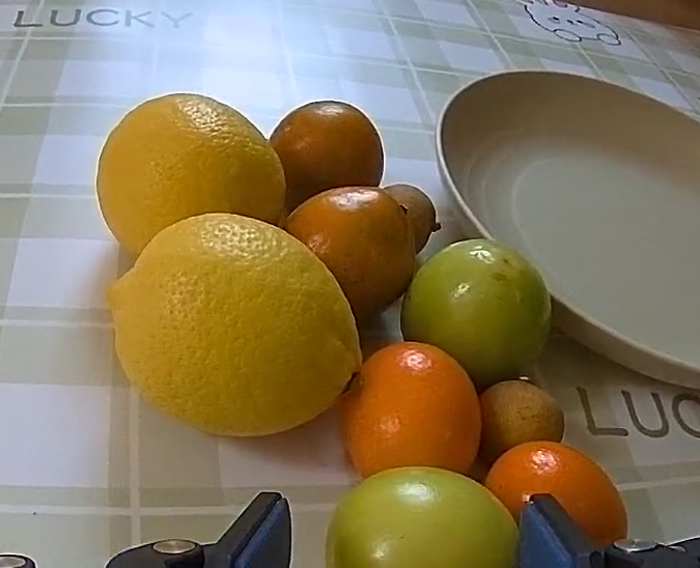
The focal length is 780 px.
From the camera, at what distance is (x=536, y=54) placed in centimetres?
44.2

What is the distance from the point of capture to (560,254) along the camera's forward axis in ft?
0.973

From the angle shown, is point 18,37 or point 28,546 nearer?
point 28,546

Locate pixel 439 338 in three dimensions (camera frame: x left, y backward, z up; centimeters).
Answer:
(-2.5, -21.7, -1.5)

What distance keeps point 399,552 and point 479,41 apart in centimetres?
35.4

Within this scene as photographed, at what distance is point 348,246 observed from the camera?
0.222 metres

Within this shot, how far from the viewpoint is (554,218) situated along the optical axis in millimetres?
313

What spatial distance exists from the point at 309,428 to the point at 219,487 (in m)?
0.033

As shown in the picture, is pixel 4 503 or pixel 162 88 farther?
pixel 162 88

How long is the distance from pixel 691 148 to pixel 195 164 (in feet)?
0.857

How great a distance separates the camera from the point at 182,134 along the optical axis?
0.729ft

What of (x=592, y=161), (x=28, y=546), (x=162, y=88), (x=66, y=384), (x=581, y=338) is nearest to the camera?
(x=28, y=546)

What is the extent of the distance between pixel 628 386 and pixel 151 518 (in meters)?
0.166

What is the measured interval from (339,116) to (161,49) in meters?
0.133

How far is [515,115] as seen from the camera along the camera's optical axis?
349mm

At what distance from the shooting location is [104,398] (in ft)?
0.687

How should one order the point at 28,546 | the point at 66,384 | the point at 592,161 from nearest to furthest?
1. the point at 28,546
2. the point at 66,384
3. the point at 592,161

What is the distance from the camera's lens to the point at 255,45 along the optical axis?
37.4cm

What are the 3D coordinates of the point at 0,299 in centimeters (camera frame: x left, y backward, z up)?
(10.9, -22.6, -0.4)

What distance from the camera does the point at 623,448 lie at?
236 millimetres

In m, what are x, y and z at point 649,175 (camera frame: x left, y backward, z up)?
(-0.145, -0.356, 0.054)

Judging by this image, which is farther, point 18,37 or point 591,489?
point 18,37

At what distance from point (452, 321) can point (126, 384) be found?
9.4 cm
